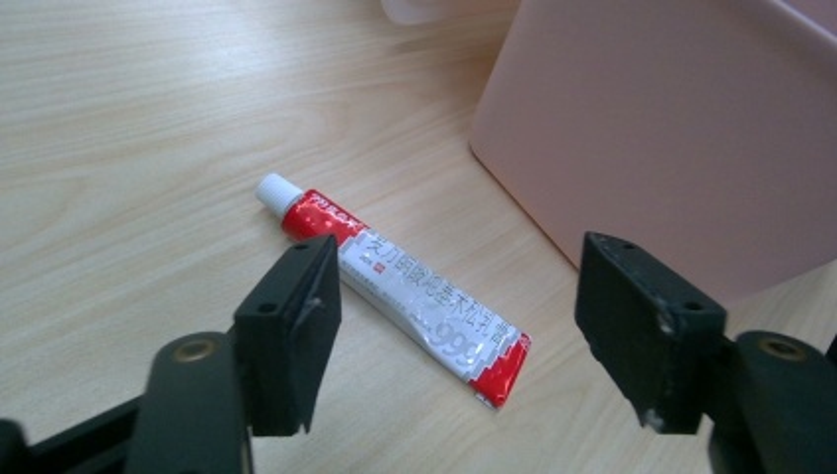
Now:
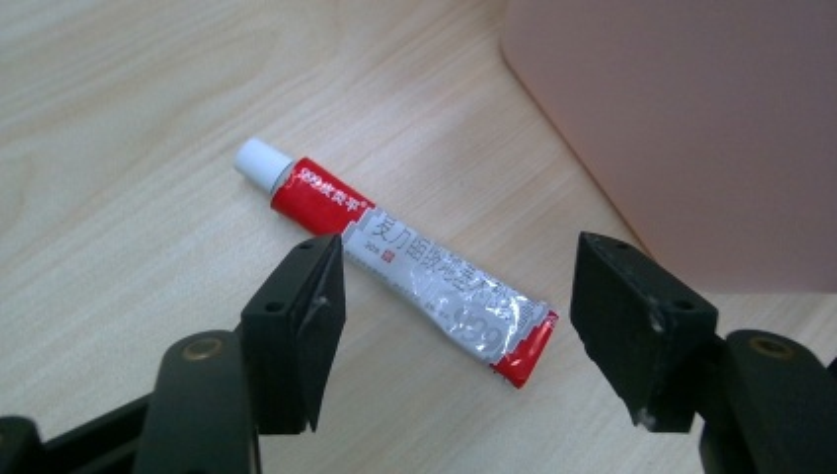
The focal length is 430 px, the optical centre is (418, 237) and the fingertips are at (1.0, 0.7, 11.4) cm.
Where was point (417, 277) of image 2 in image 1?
[404, 289]
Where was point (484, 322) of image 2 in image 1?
[463, 337]
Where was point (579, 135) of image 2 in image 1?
[534, 200]
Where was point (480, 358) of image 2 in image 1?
[461, 374]
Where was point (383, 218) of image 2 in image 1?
[377, 236]
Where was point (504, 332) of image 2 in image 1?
[482, 347]
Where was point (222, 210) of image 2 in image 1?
[236, 232]
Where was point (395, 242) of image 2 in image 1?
[385, 257]
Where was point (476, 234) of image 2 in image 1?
[454, 273]
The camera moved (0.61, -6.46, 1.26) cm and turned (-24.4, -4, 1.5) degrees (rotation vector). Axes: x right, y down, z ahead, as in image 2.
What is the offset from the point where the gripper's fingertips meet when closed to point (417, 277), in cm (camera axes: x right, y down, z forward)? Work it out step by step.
In image 1: (404, 289)
Lens distortion: small
With the camera's turn undone = (404, 289) rotated by (24.4, 4, -1.5) degrees = (433, 101)
Parallax in y = 101 - 277 = -176 px
Pixels from centre = 101 - 237 = -136 px
Depth = (focal length * move down - pixels from centre * move ahead) / parallax = (430 * (-6.46) - (-136) * 1.26) / (-176) = (-2777.8 - (-171.36)) / (-176) = -2606.44 / (-176) = 14.8 cm
Right of the camera = (x - centre x) * depth / focal length = (417 - 418) * 14.8 / 430 = 0.0 cm
Down from the camera = (y - centre y) * depth / focal length = (277 - 237) * 14.8 / 430 = 1.4 cm
From the fingertips = (right, down, depth) - fingertips = (0.0, 1.4, 14.8) - (1.0, 0.7, 11.4) = (-1.0, 0.7, 3.4) cm
Between the fingers? no
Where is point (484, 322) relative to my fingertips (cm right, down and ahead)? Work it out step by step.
In image 1: (463, 337)
Lens distortion: small
With the camera's turn undone = (463, 337) rotated by (24.4, 4, -1.5) degrees = (494, 149)
Parallax in y = 149 - 322 = -173 px
Pixels from centre = 149 - 237 = -88 px
Depth = (focal length * move down - pixels from centre * move ahead) / parallax = (430 * (-6.46) - (-88) * 1.26) / (-173) = (-2777.8 - (-110.88)) / (-173) = -2666.92 / (-173) = 15.4 cm
Right of the camera = (x - centre x) * depth / focal length = (484 - 418) * 15.4 / 430 = 2.4 cm
Down from the camera = (y - centre y) * depth / focal length = (322 - 237) * 15.4 / 430 = 3.0 cm
From the fingertips = (right, down, depth) - fingertips = (2.4, 3.0, 15.4) - (1.0, 0.7, 11.4) = (1.4, 2.3, 4.0) cm
Between the fingers? no
